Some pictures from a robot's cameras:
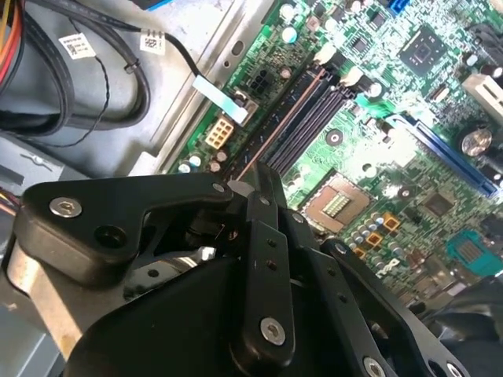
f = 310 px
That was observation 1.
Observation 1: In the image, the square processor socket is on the right.
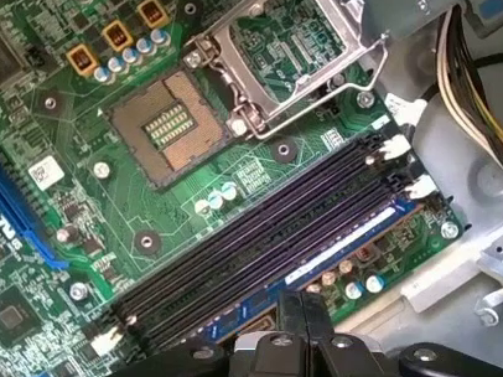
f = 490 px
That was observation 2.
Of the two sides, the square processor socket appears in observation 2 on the left.
